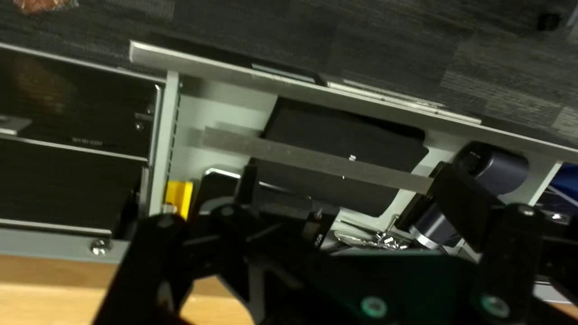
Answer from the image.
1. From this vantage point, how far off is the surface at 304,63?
1278 millimeters
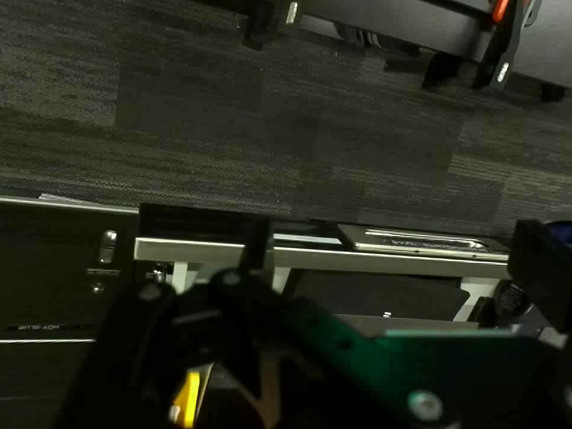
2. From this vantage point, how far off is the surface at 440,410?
66 millimeters
